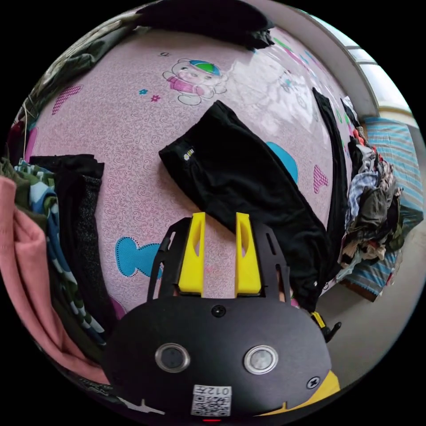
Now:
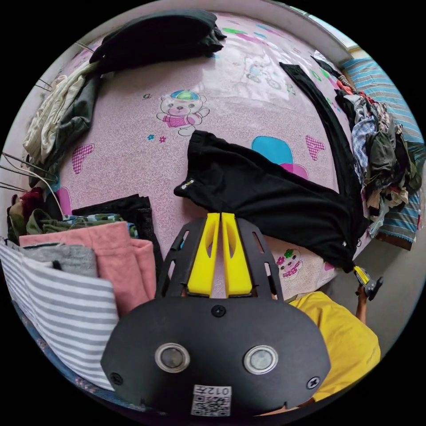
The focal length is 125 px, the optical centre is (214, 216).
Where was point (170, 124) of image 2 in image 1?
[174, 85]
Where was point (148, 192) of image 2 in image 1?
[106, 158]
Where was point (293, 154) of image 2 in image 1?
[299, 177]
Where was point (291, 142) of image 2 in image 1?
[300, 164]
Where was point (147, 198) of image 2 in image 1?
[102, 165]
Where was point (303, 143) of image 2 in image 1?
[311, 171]
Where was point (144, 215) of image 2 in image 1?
[88, 187]
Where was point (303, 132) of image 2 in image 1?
[314, 159]
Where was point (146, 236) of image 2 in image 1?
[81, 218]
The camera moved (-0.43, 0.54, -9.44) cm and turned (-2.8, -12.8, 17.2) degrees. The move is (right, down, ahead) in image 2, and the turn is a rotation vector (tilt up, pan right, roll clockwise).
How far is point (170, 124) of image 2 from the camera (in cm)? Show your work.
Same point in image 1: (174, 85)
Lens distortion: too large to triangulate
Depth by eye ≈ 25.7 cm
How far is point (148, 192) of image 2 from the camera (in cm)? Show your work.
Same point in image 1: (106, 158)
Lens distortion: too large to triangulate
Depth by eye ≈ 28.0 cm
